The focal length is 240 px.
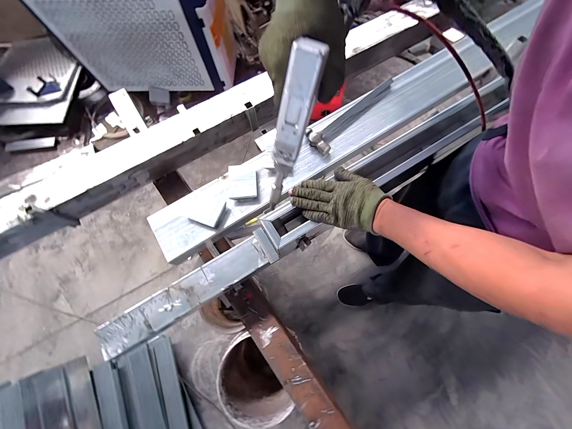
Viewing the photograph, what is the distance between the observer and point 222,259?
60.1 cm

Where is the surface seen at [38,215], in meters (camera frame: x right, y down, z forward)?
(-0.630, 0.003, 0.612)

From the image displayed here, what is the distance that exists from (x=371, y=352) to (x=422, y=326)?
0.938ft

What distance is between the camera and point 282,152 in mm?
314

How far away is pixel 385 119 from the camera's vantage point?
74.2 centimetres

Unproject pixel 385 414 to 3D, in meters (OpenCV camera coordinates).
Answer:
(0.476, 0.957, 1.153)

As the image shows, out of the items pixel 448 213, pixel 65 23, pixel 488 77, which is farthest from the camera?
pixel 65 23

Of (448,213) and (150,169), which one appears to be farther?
(150,169)

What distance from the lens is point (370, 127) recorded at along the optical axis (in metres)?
0.738

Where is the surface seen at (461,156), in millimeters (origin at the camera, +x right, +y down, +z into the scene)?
(403, -133, 552)

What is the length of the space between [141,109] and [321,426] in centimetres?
182.5

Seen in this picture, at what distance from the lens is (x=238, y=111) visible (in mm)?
723

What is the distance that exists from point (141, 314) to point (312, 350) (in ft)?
2.905

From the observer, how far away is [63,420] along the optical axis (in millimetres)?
1296

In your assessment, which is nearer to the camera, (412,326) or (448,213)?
(448,213)

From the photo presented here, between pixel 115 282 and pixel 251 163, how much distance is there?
113.2 cm

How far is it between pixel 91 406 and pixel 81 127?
170.0cm

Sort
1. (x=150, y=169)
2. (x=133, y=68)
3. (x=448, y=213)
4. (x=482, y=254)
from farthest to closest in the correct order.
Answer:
(x=133, y=68) → (x=150, y=169) → (x=448, y=213) → (x=482, y=254)

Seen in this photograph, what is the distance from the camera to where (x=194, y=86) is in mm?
1528

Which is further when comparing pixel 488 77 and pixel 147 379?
pixel 147 379

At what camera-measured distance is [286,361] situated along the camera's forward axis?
0.619 meters

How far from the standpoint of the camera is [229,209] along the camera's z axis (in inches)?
26.12

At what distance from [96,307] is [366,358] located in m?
1.396
